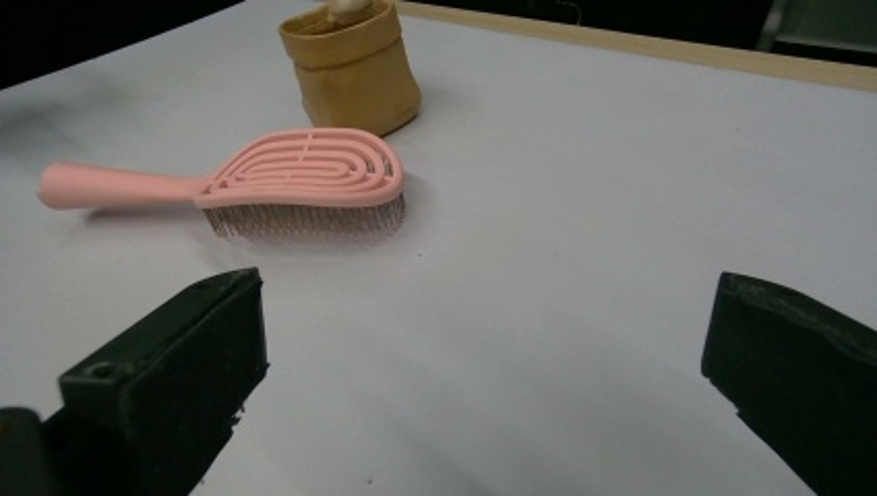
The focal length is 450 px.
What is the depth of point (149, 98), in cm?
42.8
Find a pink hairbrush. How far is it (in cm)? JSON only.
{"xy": [311, 180], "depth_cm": 23.8}
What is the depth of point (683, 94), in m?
0.323
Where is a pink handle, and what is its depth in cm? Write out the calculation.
Position in the image: (77, 184)
Opposite edges: (122, 170), (122, 205)
Apparent span = 205 - 170 = 35 px
Real span ≈ 2.1 cm
Depth = focal length · real span / apparent span = 450 · 2.1 / 35 = 27.0 cm
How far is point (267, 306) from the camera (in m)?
0.224
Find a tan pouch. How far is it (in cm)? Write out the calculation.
Position in the image: (360, 91)
Opposite edges: (301, 87), (404, 54)
Apparent span = √((404 - 301)² + (87 - 54)²) = 108 px
Real span ≈ 7.2 cm
Depth = focal length · real span / apparent span = 450 · 7.2 / 108 = 30.0 cm
